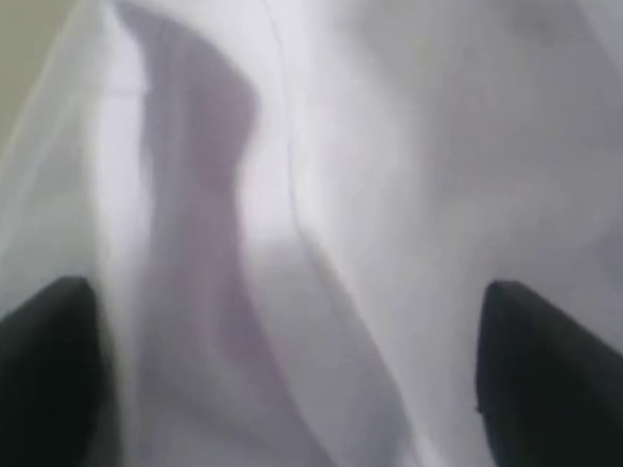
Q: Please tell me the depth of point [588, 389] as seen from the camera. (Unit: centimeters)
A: 8.7
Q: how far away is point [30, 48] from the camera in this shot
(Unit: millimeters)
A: 214
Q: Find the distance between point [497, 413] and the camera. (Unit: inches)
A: 4.4
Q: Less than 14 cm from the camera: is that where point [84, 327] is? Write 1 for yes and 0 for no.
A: 1
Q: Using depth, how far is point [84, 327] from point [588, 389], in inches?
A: 2.6
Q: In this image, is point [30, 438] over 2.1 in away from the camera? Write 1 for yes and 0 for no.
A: 1
